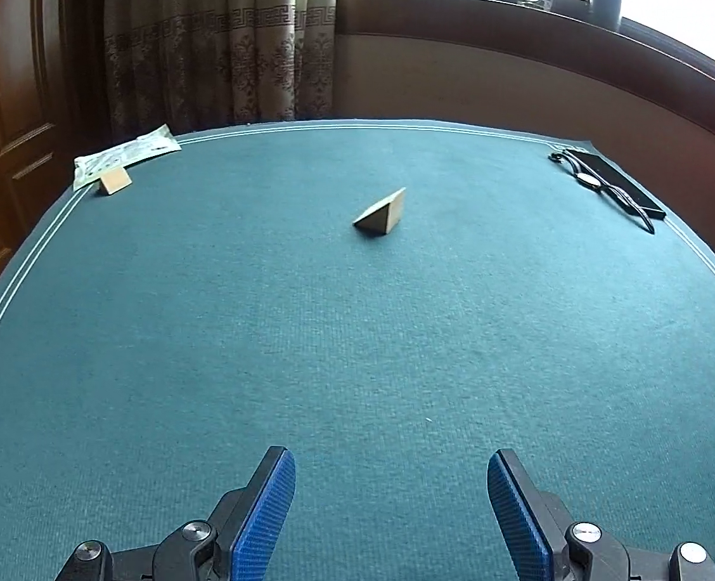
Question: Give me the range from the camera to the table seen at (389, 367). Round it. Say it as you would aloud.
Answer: nineteen centimetres

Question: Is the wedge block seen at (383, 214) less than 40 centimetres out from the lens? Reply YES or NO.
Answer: YES

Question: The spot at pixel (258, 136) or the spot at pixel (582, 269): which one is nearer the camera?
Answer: the spot at pixel (582, 269)

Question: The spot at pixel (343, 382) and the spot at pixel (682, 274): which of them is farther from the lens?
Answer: the spot at pixel (682, 274)

